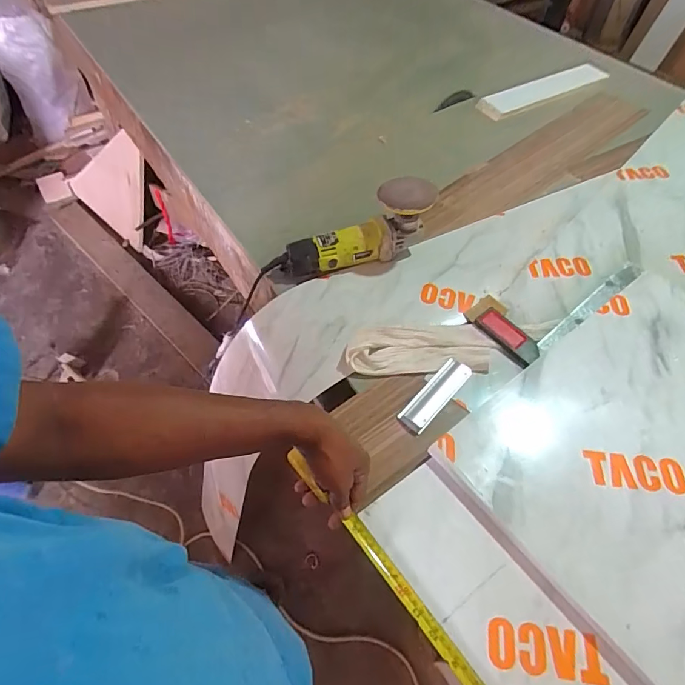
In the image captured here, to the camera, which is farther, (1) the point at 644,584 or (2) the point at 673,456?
(2) the point at 673,456

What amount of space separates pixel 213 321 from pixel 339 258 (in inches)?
46.01

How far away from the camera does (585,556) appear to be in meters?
0.477

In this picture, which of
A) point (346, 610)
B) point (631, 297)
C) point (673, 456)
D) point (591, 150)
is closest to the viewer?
point (673, 456)

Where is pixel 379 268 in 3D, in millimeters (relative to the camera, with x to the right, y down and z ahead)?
(65, -132, 785)

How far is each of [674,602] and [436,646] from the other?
0.813 feet

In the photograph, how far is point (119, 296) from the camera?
1.844 meters

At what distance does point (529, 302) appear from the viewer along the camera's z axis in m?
0.736

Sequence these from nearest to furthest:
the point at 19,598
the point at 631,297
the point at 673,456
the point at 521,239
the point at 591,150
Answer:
the point at 19,598 < the point at 673,456 < the point at 631,297 < the point at 521,239 < the point at 591,150

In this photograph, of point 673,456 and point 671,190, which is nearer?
point 673,456

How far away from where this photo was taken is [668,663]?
0.421 meters

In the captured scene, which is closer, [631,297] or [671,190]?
[631,297]

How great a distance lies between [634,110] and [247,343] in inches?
46.92

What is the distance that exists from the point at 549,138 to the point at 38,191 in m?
2.406

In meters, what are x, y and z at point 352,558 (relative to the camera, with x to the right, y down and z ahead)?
(0.028, 0.607, 1.244)

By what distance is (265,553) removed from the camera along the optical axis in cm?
124.5

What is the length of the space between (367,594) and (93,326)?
4.808ft

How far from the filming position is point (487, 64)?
1369 millimetres

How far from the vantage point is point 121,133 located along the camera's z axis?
204.9 centimetres

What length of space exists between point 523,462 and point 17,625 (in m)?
0.506

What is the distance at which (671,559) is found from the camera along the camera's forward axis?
1.552ft

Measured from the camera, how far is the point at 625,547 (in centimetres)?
48.1

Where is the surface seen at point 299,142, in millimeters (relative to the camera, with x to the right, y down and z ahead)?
(-108, -497, 1098)
